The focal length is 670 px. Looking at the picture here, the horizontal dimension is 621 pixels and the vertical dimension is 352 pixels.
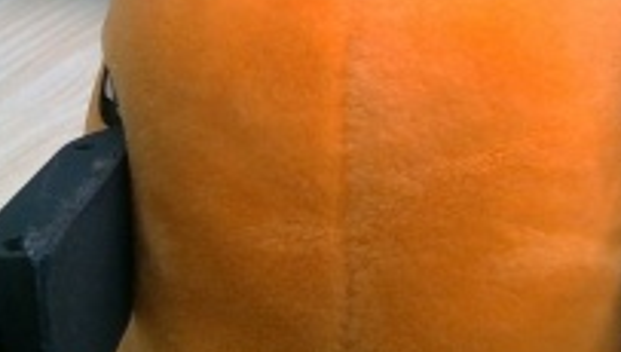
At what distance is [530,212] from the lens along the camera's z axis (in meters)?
0.074

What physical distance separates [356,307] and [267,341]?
0.037 ft

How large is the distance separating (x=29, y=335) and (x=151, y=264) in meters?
0.019

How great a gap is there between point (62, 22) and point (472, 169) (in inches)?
8.92

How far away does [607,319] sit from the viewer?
8.0 cm

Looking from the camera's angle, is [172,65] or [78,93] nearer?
[172,65]

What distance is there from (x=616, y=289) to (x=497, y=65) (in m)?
0.032

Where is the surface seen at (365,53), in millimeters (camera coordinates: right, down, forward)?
(6, -13, 71)

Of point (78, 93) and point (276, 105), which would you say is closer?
point (276, 105)

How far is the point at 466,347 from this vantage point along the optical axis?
75 millimetres

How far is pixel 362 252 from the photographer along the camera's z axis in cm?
7.3

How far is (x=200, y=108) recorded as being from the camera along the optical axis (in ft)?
0.247

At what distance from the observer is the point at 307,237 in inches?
2.89

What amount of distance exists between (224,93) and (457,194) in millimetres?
28

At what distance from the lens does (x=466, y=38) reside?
0.231ft

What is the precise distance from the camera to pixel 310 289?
0.074m

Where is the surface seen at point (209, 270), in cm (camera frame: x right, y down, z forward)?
(-1.2, 1.1, 7.8)

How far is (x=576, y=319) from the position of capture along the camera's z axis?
0.077m

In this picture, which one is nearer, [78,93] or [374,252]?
[374,252]

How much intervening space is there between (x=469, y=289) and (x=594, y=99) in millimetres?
26

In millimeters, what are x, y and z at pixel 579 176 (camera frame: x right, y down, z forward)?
(31, 0, 75)
